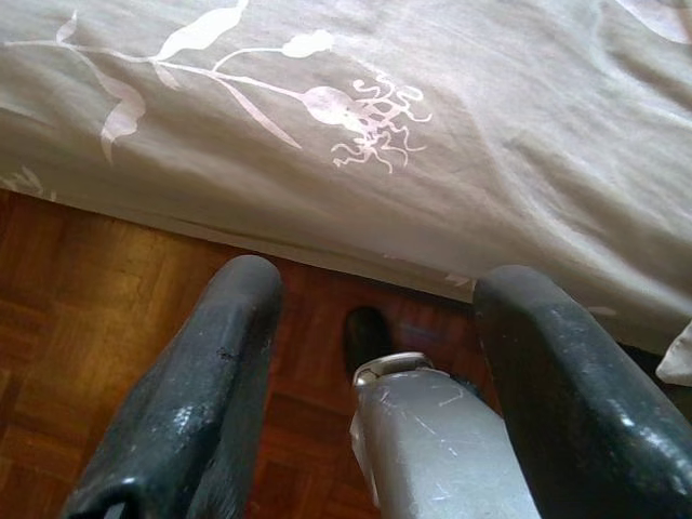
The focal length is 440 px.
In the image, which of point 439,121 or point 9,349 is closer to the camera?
point 439,121

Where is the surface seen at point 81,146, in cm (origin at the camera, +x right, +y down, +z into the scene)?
(-18.2, -7.8, 29.3)

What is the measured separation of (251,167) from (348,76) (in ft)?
0.270

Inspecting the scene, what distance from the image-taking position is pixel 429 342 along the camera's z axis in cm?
67.6

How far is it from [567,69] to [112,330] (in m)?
0.719

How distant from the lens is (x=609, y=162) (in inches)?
9.59

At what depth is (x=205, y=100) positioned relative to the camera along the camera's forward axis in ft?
0.867

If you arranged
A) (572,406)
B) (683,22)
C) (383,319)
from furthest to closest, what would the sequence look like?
(383,319)
(683,22)
(572,406)

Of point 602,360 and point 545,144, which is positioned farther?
point 545,144

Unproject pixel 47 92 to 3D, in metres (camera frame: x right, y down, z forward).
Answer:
(-0.197, -0.110, 0.280)

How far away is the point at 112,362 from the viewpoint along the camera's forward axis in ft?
2.286

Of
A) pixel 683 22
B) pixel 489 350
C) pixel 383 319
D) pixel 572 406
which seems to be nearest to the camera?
pixel 572 406

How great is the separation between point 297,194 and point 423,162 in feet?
0.268

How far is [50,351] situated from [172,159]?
0.605 metres

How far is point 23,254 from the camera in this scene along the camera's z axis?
2.361 feet

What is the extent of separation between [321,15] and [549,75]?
0.463 feet

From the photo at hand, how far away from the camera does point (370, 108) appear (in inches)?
10.08

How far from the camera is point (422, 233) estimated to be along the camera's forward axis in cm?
27.4

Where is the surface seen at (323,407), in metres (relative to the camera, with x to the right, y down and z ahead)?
(-0.038, 0.237, 0.689)

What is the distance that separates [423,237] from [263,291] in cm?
20.5

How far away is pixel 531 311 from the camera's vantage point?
0.075 m

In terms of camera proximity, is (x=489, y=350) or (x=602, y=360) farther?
(x=489, y=350)

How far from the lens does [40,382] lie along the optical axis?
27.69 inches
